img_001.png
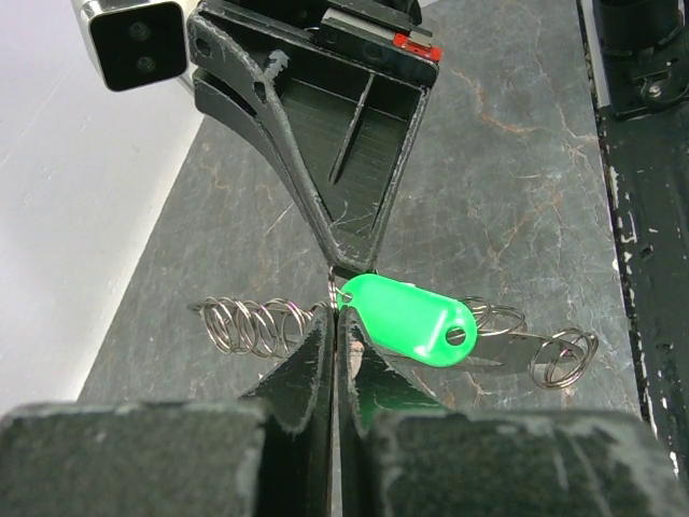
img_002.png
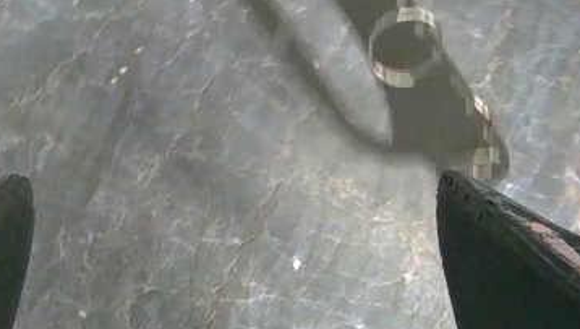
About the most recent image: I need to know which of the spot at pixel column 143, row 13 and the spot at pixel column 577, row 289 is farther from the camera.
That would be the spot at pixel column 143, row 13.
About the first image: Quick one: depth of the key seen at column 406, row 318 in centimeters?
Close to 14.5 cm.
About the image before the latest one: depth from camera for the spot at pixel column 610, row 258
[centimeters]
I'd estimate 37.3 cm.
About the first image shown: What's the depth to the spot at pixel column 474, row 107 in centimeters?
Looks like 55.1 cm.
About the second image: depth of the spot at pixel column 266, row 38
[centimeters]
Around 37.3 cm.
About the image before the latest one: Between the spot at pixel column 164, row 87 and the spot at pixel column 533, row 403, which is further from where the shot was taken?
The farther one is the spot at pixel column 164, row 87.
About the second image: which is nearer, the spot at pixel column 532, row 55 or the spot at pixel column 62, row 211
The spot at pixel column 62, row 211, it seems.
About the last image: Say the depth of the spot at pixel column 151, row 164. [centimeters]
Its depth is about 35.0 cm.
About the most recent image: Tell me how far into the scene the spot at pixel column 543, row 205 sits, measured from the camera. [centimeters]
It's roughly 39.3 cm from the lens.
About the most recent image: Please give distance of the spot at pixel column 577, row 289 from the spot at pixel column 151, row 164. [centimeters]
Around 27.8 cm.
